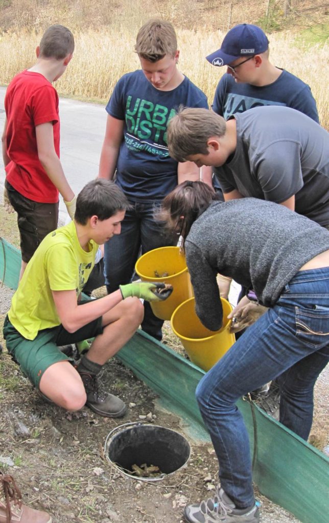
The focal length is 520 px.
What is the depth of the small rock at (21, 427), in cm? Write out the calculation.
Edge pixels: (14, 421), (28, 437)
Actual span ≈ 10.3 cm
Apparent span = √((28 − 14)² + (437 − 421)²) = 21 px
Distance from the camera = focal length × actual span ÷ apparent span = 520 × 10.3 ÷ 21 = 255.0 cm
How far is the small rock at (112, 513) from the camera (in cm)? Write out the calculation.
Edge pixels: (106, 507), (120, 521)
Actual span ≈ 8.3 cm
Apparent span = √((120 − 106)² + (521 − 507)²) = 20 px
Distance from the camera = focal length × actual span ÷ apparent span = 520 × 8.3 ÷ 20 = 215.8 cm
